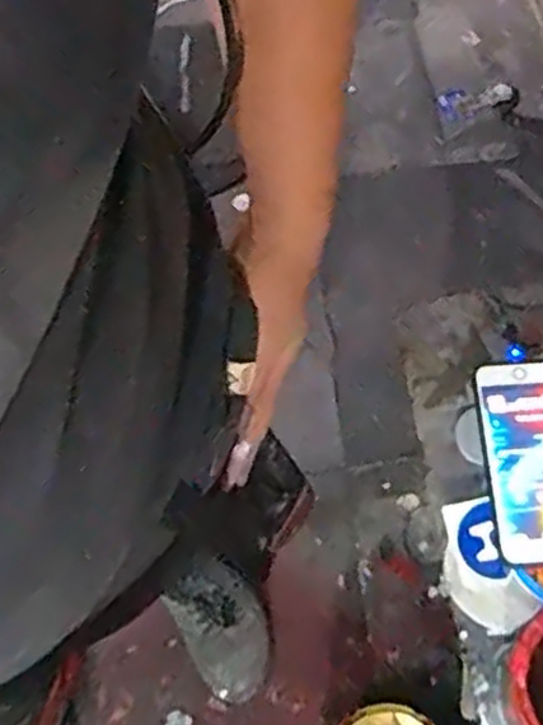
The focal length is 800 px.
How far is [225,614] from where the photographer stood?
3.989ft

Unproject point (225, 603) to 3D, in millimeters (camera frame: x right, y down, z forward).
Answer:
(-55, 324, 1222)

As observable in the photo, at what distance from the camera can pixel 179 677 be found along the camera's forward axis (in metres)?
1.281

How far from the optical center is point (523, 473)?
2.109ft

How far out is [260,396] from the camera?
0.504 m

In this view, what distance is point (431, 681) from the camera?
124.2 centimetres

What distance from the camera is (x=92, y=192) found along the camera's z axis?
24.0cm

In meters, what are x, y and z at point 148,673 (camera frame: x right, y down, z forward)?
(-0.164, 0.427, 1.280)

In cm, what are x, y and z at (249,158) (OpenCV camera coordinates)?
(-1.2, -12.2, 46.7)

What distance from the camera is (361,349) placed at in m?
1.403

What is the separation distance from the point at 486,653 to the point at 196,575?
1.916 ft

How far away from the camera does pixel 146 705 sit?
4.167ft

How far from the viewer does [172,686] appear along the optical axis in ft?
4.189

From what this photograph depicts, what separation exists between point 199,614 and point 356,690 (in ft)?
0.860
